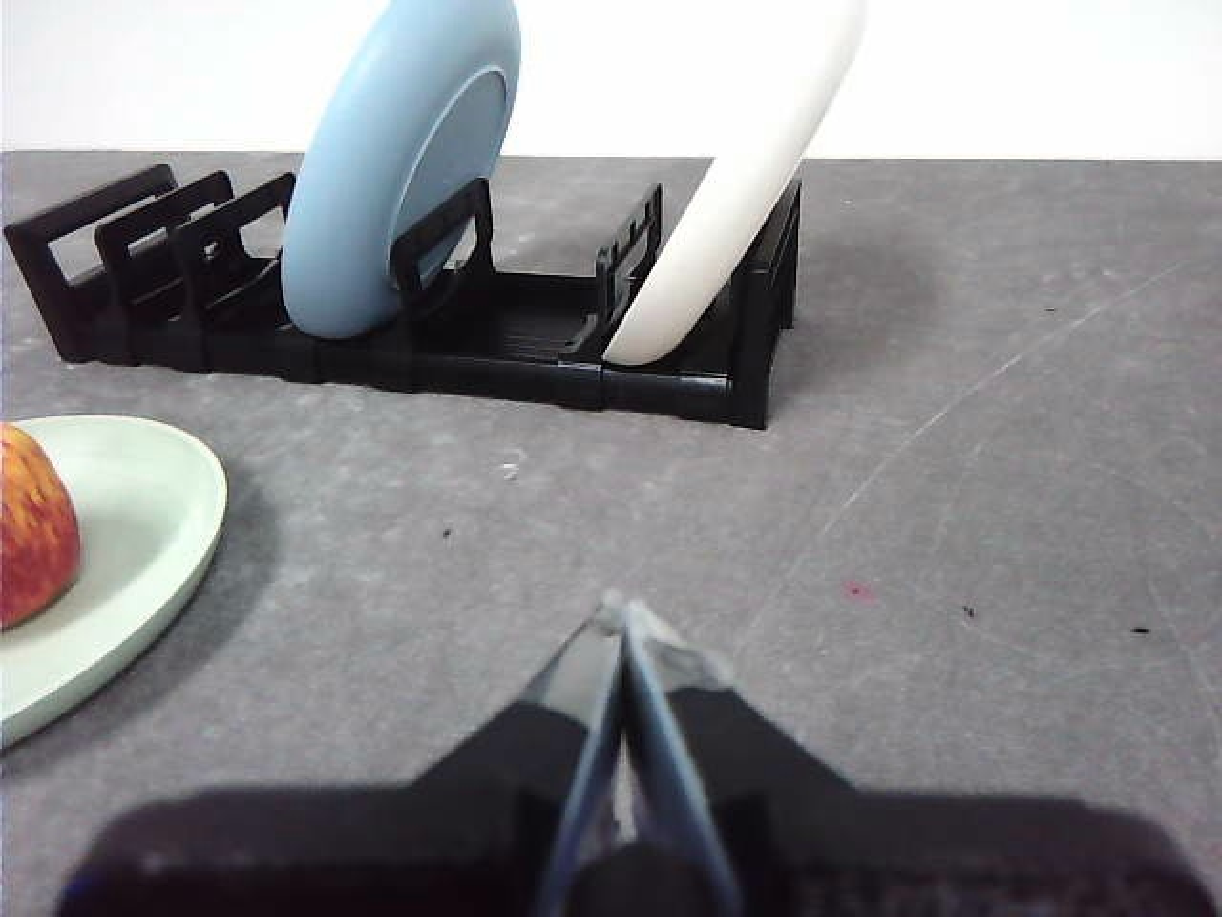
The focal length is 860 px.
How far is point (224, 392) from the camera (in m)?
0.452
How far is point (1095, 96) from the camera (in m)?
0.655
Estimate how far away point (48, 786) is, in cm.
25.8
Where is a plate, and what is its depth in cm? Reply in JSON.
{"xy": [134, 518], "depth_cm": 36.6}
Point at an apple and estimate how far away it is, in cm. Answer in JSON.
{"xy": [29, 554], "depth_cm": 29.3}
